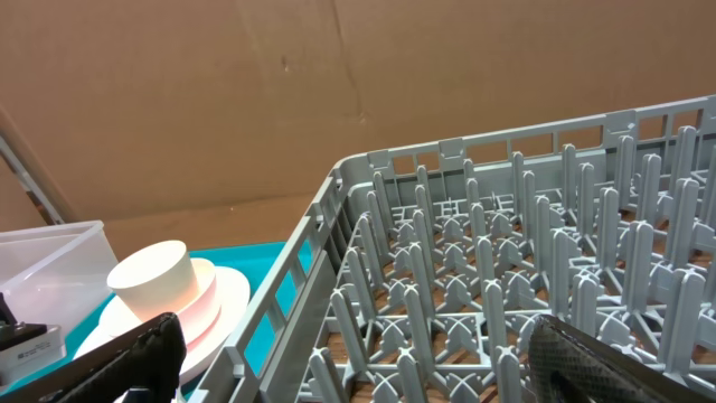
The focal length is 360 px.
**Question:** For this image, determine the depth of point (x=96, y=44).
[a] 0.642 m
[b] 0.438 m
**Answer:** a

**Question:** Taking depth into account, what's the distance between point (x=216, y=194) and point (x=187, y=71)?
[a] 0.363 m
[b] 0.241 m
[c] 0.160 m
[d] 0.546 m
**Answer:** b

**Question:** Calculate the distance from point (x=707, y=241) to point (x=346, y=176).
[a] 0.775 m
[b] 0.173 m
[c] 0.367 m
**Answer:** c

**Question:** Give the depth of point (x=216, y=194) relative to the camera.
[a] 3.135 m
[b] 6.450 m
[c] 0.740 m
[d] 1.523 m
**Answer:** c

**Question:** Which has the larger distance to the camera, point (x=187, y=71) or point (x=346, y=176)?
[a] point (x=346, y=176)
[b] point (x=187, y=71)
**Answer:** b

